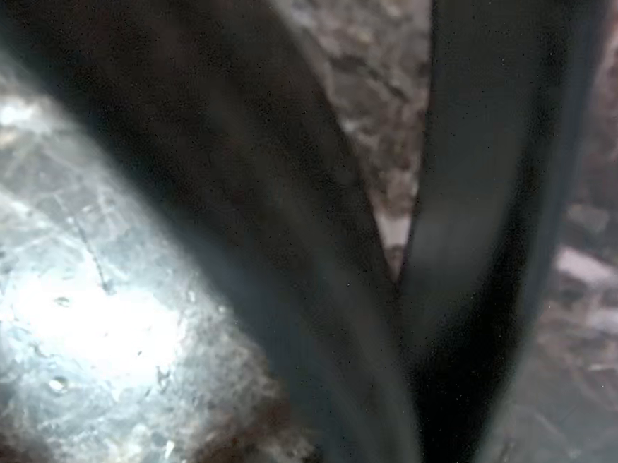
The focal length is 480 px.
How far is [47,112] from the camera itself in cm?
7.2

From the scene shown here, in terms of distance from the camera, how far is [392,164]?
2.95 inches

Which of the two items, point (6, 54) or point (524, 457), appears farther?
point (524, 457)

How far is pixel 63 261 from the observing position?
79 mm

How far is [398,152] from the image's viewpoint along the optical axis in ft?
0.244

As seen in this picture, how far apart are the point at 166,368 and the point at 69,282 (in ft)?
0.074

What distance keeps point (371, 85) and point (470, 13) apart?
0.016 metres

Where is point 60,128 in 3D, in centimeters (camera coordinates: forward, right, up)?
(7.3, -4.0, 1.5)

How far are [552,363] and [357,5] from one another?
6.3 centimetres

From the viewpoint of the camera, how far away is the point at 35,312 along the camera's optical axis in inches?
3.22

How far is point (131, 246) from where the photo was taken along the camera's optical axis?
0.078 meters

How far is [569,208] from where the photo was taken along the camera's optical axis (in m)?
0.077

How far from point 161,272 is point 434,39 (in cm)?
5.4

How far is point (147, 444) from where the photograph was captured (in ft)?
0.296

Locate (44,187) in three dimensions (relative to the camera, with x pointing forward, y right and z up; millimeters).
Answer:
(75, -44, 7)

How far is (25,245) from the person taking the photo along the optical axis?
7.8 cm

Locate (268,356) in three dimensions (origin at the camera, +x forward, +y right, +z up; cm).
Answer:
(8.2, -0.7, -2.0)

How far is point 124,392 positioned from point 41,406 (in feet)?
0.059

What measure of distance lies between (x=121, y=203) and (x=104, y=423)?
0.043m

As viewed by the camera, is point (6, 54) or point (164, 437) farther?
point (164, 437)
